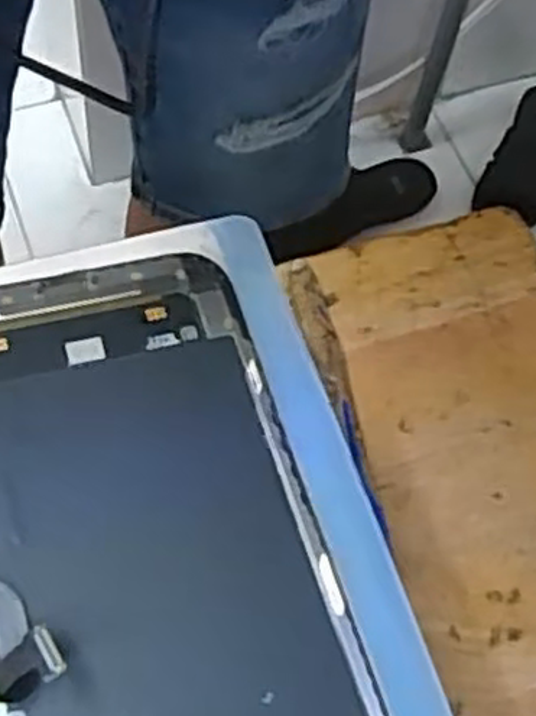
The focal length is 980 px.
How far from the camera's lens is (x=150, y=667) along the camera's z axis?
0.188 m

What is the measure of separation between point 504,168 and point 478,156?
0.156 ft

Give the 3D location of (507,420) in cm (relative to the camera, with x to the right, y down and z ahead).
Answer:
(9.1, 2.4, 37.8)

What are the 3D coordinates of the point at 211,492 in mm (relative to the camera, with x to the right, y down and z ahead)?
(-12, 29, 209)

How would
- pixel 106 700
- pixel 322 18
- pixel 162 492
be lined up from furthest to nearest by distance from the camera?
pixel 322 18, pixel 162 492, pixel 106 700

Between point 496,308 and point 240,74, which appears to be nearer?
point 496,308

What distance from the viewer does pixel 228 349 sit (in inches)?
8.86

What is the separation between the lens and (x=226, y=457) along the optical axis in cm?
21.3

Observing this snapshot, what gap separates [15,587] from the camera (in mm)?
192

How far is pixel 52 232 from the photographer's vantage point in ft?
4.187

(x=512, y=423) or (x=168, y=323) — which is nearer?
(x=168, y=323)

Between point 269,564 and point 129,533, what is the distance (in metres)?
0.030

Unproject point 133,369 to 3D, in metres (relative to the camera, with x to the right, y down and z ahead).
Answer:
(-0.031, 0.003, 0.220)

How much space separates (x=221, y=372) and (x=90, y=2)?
91.5cm

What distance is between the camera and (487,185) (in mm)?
1340

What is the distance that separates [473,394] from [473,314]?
0.125 ft

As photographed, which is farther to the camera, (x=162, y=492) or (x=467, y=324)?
(x=467, y=324)

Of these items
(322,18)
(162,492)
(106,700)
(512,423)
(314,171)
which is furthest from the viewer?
(314,171)

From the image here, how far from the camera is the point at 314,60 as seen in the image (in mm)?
642

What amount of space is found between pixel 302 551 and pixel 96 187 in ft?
3.775

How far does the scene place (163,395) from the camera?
0.219m

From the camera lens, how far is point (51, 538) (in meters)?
0.199

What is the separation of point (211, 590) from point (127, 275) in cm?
7.7
